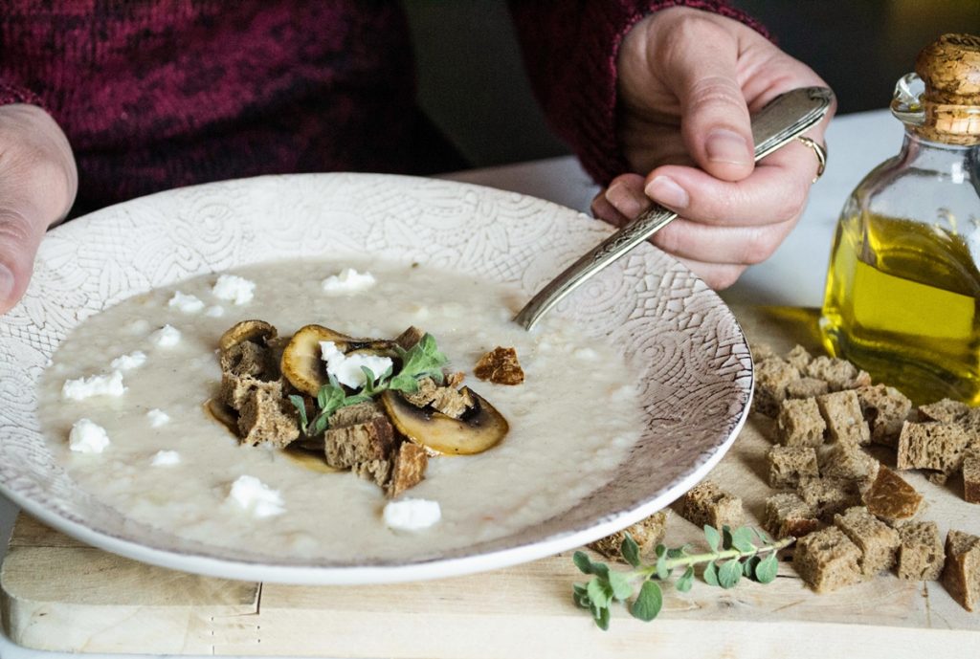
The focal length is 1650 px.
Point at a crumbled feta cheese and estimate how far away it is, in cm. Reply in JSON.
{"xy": [351, 364], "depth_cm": 59.9}
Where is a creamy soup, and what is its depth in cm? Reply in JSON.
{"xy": [334, 506], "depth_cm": 54.9}
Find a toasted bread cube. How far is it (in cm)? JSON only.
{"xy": [638, 534], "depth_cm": 57.3}
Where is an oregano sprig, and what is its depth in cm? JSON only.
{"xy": [668, 560], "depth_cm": 56.0}
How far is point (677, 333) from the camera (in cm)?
65.0
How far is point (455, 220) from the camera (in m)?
0.74
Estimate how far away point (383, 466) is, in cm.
55.9
